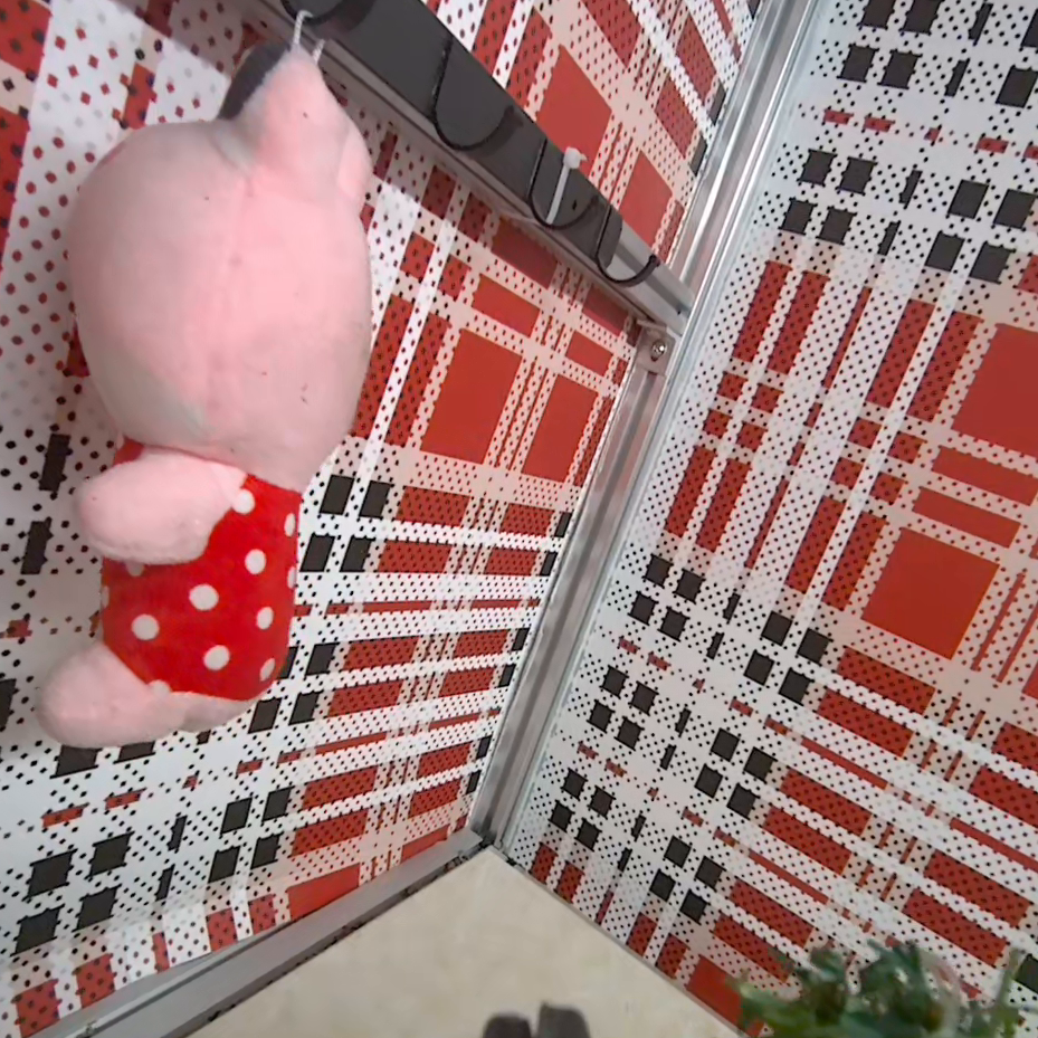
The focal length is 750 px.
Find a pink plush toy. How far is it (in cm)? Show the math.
Pixel: (216, 222)
Opposite edges: (97, 390), (354, 406)
Apparent size = √((354 - 97)² + (406 - 390)²) = 257 px
Physical size ≈ 7.4 cm
Depth = focal length × physical size / apparent size = 750 × 7.4 / 257 = 21.6 cm
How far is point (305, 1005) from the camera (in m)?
0.449
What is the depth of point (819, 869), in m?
0.607
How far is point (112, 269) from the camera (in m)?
0.198
